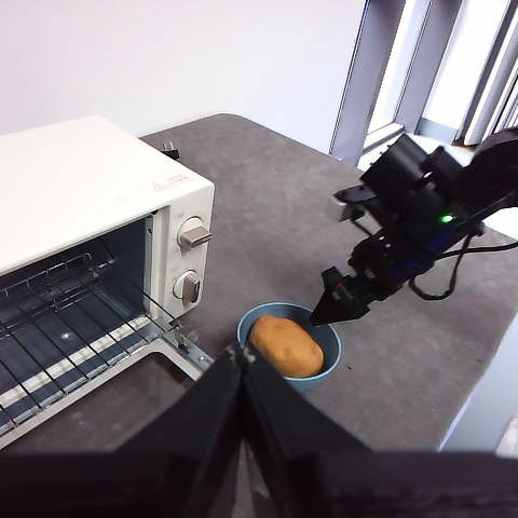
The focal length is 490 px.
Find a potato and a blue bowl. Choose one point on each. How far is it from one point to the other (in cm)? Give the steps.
Potato: pixel (282, 340), depth ≈ 55.2 cm
Blue bowl: pixel (325, 335), depth ≈ 58.5 cm
Difference in the image plane ≈ 5.4 cm
Depth difference = 58.5 − 55.2 = 3.3 cm
Total distance = √(difference in the image plane² + depth difference²) = √(5.4² + 3.3²) = 6.3 cm
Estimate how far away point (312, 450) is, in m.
0.077
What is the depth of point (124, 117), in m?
1.007
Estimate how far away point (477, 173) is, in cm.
43.9
